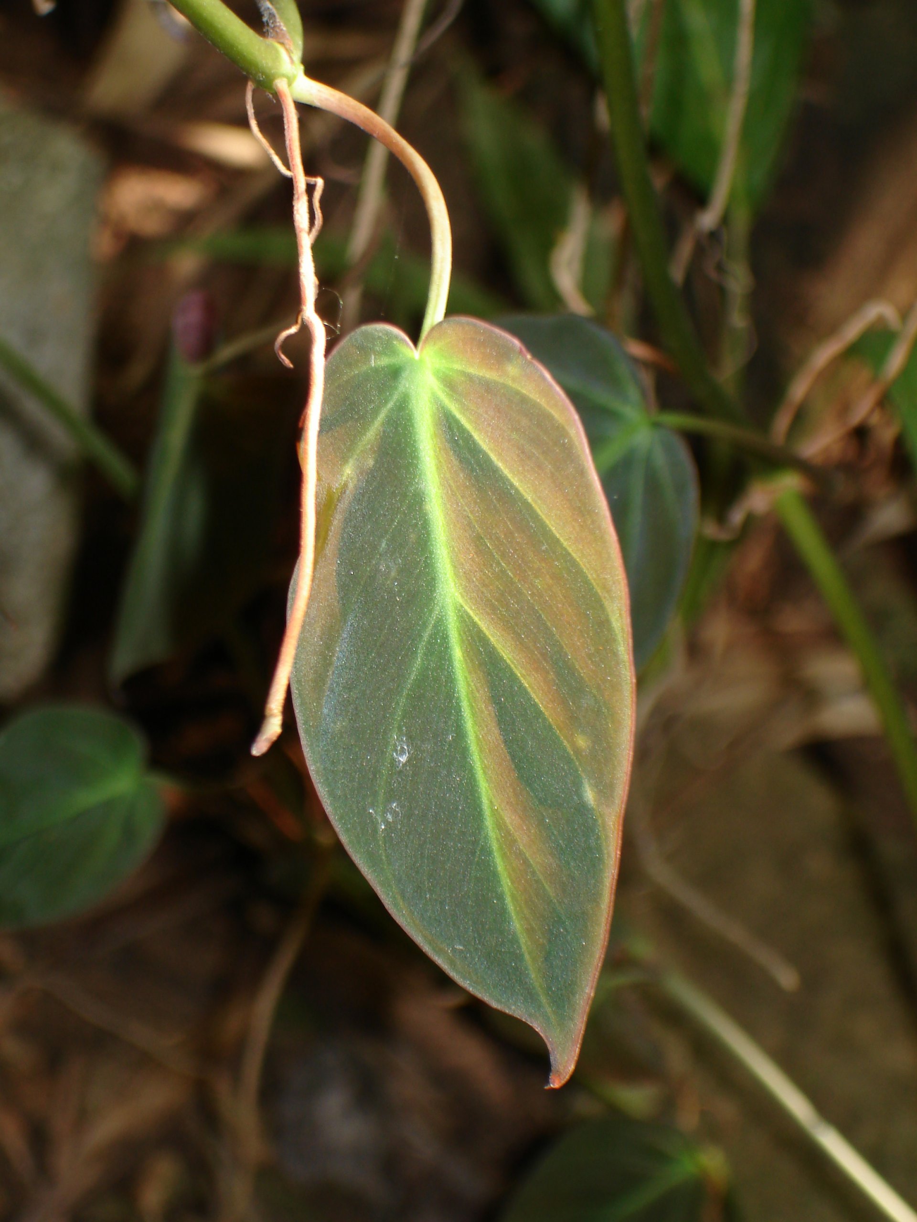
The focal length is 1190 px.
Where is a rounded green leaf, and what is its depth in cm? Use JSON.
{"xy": [470, 666], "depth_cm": 11.8}
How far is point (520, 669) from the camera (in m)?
0.117
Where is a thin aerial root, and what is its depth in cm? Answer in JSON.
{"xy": [311, 412], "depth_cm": 10.3}
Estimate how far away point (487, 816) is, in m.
0.115
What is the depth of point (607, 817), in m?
0.111
